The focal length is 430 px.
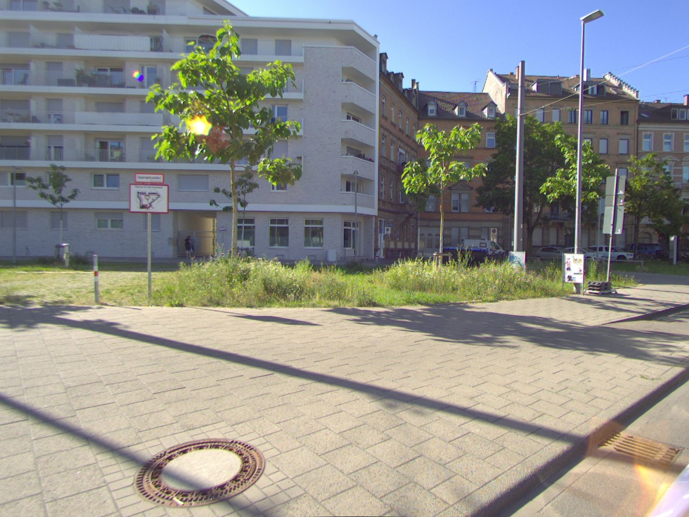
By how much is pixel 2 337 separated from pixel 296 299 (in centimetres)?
511

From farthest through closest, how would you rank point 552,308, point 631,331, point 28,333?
point 552,308, point 631,331, point 28,333

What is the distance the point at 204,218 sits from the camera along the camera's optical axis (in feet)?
139

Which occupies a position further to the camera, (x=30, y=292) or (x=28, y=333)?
(x=30, y=292)

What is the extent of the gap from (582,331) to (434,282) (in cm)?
506

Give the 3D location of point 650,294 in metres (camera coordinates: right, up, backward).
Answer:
(9.66, -1.11, -13.18)

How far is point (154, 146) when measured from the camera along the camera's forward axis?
36.3ft

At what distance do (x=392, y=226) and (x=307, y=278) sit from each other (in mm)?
26176

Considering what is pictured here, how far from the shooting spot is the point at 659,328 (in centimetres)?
790

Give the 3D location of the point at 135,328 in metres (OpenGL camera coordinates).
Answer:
(-3.11, -1.00, -6.51)

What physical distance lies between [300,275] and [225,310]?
2.80m

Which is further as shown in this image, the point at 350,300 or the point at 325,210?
the point at 325,210

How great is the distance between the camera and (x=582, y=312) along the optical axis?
940 cm

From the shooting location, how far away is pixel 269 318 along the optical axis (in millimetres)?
7531

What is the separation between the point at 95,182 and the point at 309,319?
33.8 meters

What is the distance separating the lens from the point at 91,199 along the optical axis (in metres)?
34.2

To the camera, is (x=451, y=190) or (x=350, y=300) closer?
(x=350, y=300)

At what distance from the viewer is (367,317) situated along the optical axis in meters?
7.84

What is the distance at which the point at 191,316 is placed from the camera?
7.41 meters

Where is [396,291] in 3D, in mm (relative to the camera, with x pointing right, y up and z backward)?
(1475, -884, -12051)

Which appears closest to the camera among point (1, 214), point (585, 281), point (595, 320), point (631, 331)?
point (631, 331)

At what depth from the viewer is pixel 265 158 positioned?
12228 mm

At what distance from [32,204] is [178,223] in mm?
10818
